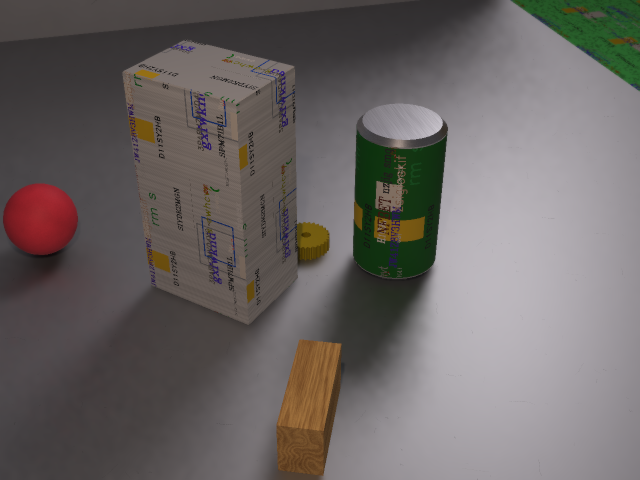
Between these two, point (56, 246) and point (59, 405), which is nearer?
point (59, 405)

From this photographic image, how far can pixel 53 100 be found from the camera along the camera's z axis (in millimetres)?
933

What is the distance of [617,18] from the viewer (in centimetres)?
301.6

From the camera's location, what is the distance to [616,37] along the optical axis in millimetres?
2869

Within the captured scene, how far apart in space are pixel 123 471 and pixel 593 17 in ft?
9.451

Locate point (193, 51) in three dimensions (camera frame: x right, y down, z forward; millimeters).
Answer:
(-86, -129, 590)

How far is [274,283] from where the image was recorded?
639 mm

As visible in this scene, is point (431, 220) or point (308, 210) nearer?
point (431, 220)

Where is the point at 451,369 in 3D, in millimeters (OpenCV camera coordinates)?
(89, 88, 587)

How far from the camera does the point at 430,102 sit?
3.057 feet

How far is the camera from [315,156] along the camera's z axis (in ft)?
2.729

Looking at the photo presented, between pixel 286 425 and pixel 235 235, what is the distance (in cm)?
14.6

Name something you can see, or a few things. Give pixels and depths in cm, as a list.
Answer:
- gear (312, 240): 69.3 cm
- block (309, 408): 50.4 cm

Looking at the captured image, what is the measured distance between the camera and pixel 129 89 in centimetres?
56.8

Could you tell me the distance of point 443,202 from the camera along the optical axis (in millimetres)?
763

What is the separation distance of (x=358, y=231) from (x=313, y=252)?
0.155 ft

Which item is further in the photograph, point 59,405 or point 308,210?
point 308,210

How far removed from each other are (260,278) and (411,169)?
0.132m
